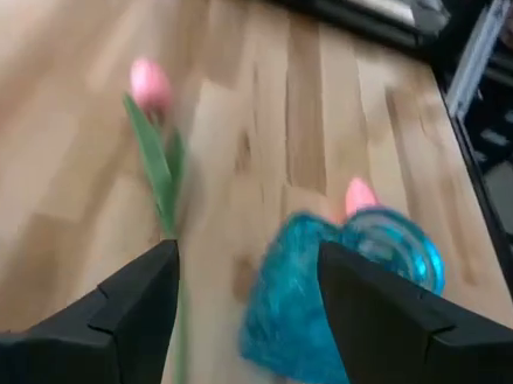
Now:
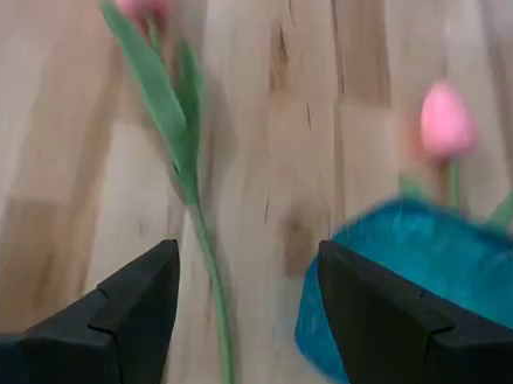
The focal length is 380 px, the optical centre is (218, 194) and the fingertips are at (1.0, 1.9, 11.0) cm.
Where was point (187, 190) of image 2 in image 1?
[165, 226]
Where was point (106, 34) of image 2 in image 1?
[123, 114]
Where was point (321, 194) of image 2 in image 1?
[267, 242]
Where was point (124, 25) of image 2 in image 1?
[136, 110]
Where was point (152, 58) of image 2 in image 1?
[152, 133]
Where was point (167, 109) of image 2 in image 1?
[159, 167]
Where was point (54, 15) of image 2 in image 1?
[89, 100]
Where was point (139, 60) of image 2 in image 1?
[144, 133]
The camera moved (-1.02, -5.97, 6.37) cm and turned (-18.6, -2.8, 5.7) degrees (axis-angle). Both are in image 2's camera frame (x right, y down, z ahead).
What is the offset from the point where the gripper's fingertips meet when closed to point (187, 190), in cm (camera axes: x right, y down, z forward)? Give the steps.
Same point in image 1: (165, 226)
Lens distortion: small
Without the rotation = (165, 226) rotated by (18.6, 2.8, -5.7) degrees = (180, 105)
Disparity in y = 105 - 190 = -85 px
Pixels from centre = 105 - 194 = -89 px
Depth = (focal length * move down - pixels from centre * move ahead) / disparity = (380 * (-5.97) - (-89) * 6.37) / (-85) = (-2268.6 - (-566.93)) / (-85) = -1701.67 / (-85) = 20.0 cm
Right of the camera = (x - centre x) * depth / focal length = (187 - 218) * 20.0 / 380 = -1.6 cm
Down from the camera = (y - centre y) * depth / focal length = (190 - 194) * 20.0 / 380 = -0.2 cm
From the fingertips = (right, down, depth) - fingertips = (-1.6, -0.2, 20.0) - (1.0, 1.9, 11.0) = (-2.6, -2.1, 9.0) cm
Would the fingertips close on that exact spot? no
